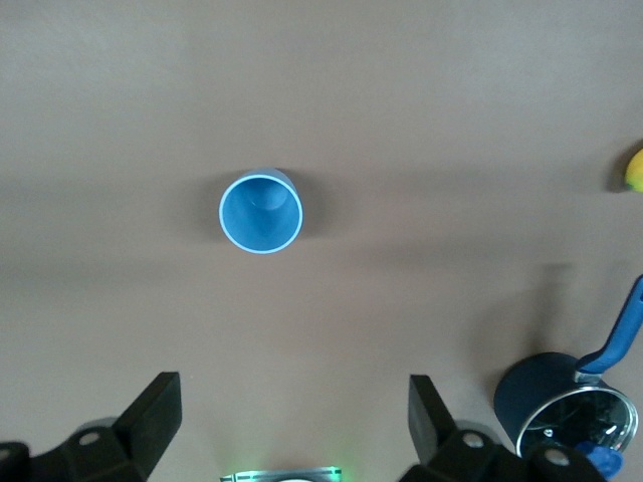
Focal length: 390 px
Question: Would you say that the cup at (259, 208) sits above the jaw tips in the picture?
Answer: Yes.

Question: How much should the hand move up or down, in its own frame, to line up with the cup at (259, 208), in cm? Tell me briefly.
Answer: Shift 6 centimeters up to line up.

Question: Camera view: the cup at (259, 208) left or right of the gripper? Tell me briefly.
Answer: The answer is left.

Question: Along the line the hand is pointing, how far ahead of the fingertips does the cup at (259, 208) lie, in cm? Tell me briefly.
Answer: Still 32 centimeters.

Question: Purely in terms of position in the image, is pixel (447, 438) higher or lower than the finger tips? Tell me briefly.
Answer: In the image, pixel (447, 438) appears lower than the finger tips.

